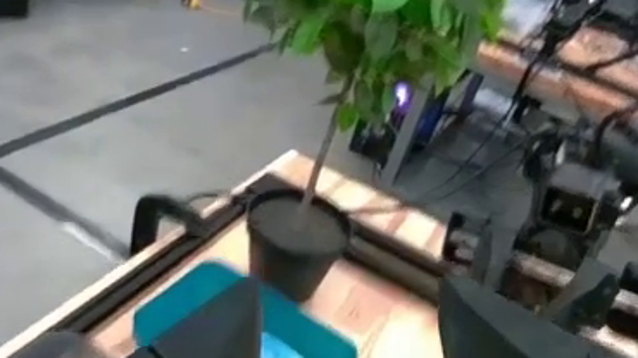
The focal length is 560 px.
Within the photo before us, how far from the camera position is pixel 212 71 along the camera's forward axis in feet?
10.483

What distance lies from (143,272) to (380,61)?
343 millimetres

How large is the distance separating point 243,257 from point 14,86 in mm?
2299

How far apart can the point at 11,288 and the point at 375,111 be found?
1.458 meters

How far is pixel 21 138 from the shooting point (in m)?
2.194

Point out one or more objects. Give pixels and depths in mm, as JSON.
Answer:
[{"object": "blue bin", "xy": [326, 353], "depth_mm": 532}]

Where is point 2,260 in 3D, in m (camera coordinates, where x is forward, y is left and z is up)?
(1.635, 0.953, -0.247)

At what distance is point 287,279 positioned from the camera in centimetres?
59.2

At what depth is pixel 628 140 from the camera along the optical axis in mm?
514

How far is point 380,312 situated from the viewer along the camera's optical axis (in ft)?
2.214

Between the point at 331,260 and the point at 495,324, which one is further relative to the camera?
the point at 331,260

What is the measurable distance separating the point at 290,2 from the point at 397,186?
193.7cm

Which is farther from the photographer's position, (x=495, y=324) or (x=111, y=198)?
(x=111, y=198)

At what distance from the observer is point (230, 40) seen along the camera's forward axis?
3688mm

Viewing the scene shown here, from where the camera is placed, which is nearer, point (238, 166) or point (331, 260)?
point (331, 260)

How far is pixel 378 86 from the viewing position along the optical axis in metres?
0.504

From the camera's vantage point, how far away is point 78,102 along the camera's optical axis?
2.539 m

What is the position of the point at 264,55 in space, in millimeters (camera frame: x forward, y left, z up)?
(3605, 350, 783)
